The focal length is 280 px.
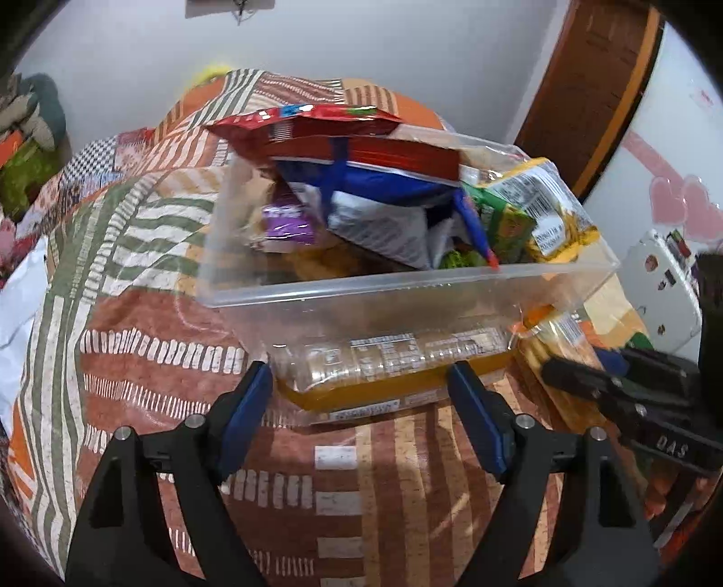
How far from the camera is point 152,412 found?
0.364ft

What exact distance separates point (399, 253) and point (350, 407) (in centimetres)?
6.6

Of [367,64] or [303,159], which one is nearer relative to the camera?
[303,159]

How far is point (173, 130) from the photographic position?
1.175 feet

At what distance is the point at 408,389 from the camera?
0.113m

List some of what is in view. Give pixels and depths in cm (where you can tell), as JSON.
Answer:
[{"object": "fuzzy blanket", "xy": [149, 316], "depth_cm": 14.1}, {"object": "flat red pouch", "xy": [326, 131]}, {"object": "yellow snack bag", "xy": [547, 208], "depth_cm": 14.1}, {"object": "blue-and-white bag", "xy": [384, 194], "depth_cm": 8.8}, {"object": "rectangular clear plastic container", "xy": [407, 289]}, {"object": "small purple wrapper", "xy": [289, 221], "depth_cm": 12.0}]

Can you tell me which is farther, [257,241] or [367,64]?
[367,64]

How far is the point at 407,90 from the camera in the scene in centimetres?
132.3

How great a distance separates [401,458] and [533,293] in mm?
112

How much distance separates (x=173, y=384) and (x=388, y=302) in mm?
129

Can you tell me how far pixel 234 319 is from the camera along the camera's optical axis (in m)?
0.092

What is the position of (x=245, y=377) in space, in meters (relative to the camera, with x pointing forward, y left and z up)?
(0.095, 0.044, -0.032)

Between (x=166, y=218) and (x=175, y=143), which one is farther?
(x=175, y=143)

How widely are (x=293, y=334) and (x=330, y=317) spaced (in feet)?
0.060

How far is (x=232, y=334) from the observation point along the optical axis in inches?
6.03

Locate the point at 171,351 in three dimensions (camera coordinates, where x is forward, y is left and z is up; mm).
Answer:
(136, 115, -36)

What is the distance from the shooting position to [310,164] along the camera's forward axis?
0.100 metres

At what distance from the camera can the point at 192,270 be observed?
16.2 centimetres
